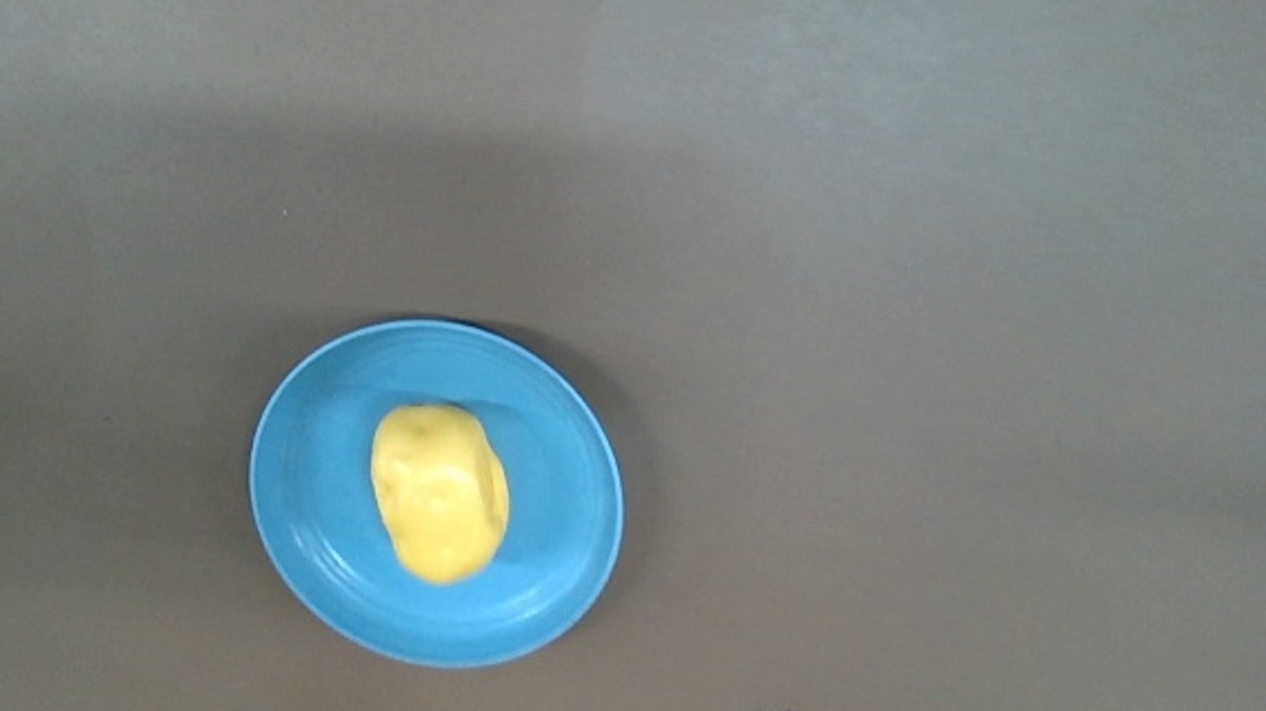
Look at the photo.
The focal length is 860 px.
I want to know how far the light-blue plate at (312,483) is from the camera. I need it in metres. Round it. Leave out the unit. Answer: 0.47
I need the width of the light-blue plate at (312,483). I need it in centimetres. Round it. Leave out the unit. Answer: 20
